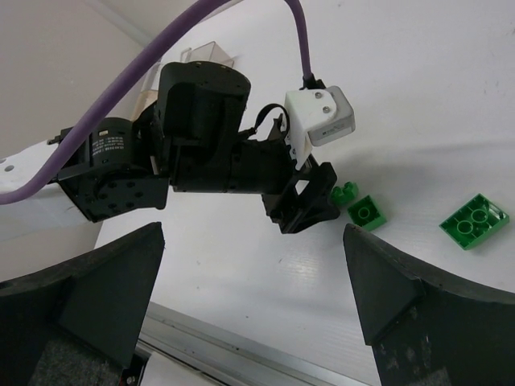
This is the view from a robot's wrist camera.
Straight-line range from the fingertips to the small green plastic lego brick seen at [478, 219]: 10 inches.
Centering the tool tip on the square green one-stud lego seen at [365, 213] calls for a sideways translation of 5 inches right.
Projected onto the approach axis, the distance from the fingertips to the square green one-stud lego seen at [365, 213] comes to 5 inches.
